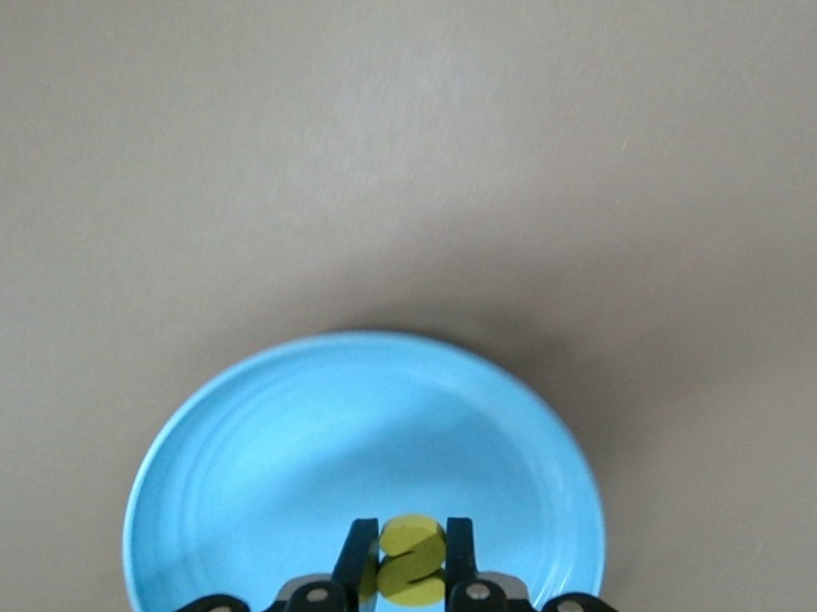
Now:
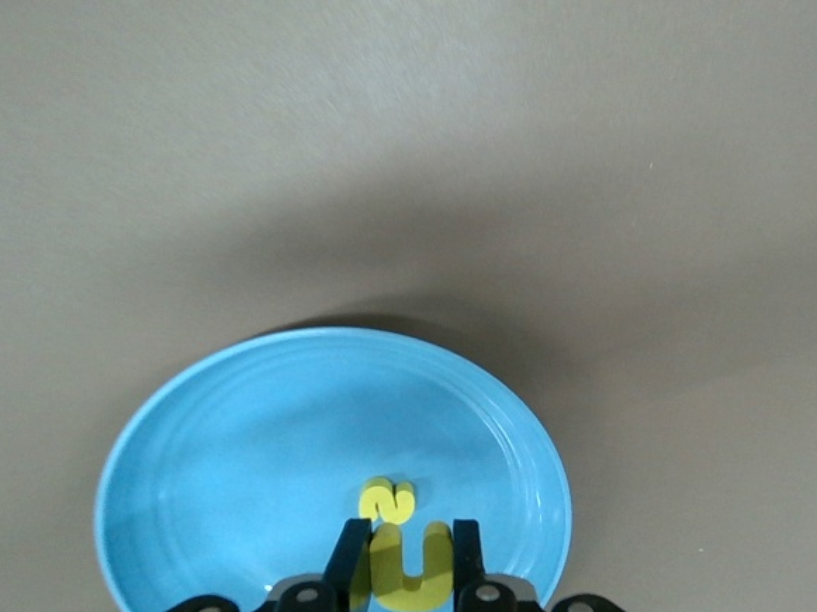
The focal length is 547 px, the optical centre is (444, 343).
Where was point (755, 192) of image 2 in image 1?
[738, 156]
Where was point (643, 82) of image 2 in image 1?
[602, 67]
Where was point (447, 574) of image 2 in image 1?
moved
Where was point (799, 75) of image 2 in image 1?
[759, 37]
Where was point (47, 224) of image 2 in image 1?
[67, 276]
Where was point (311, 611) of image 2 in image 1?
on the gripper
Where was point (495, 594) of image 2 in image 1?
on the gripper
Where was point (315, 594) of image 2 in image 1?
on the gripper
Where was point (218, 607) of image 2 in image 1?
on the gripper
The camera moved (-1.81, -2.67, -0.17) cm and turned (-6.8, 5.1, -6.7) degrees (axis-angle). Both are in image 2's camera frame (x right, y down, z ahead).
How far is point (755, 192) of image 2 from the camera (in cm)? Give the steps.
In image 1: (738, 156)
Lens distortion: small
With the camera's turn undone = (738, 156) rotated by (6.8, -5.1, 6.7) degrees = (712, 124)
Parallax in y = 124 - 192 = -68 px
Pixels from centre = 124 - 343 = -219 px
Depth = (focal length * move down - pixels from centre * move ahead) / parallax = (547 * (-2.67) - (-219) * (-0.17)) / (-68) = (-1460.49 - 37.23) / (-68) = -1497.72 / (-68) = 22.0 cm
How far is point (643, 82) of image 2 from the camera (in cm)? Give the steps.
In image 1: (602, 67)
Lens distortion: small
With the camera's turn undone = (602, 67) rotated by (6.8, -5.1, 6.7) degrees = (595, 7)
Parallax in y = 7 - 82 = -75 px
Pixels from centre = 7 - 343 = -336 px
Depth = (focal length * move down - pixels from centre * move ahead) / parallax = (547 * (-2.67) - (-336) * (-0.17)) / (-75) = (-1460.49 - 57.12) / (-75) = -1517.61 / (-75) = 20.2 cm
